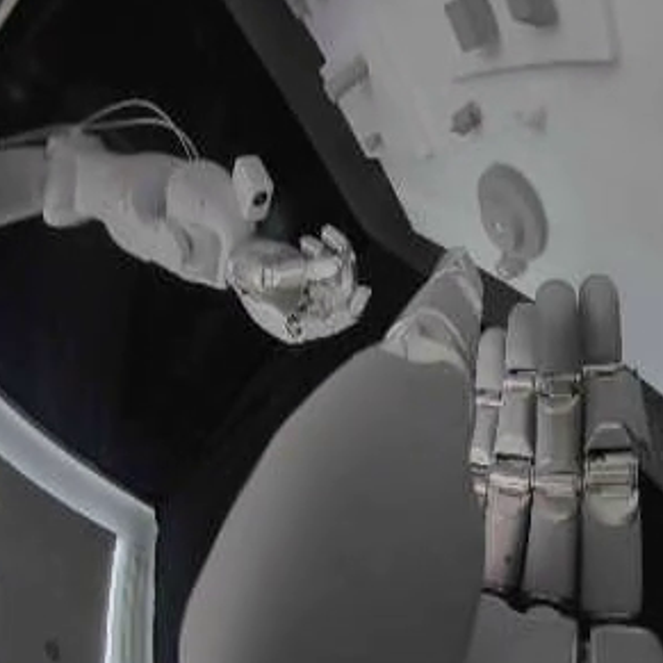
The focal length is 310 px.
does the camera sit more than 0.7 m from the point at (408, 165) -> no
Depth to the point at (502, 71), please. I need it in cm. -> 12.6
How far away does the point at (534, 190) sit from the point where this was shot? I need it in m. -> 0.159
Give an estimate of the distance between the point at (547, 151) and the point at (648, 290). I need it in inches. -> 3.3
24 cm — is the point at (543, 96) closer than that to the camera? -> yes
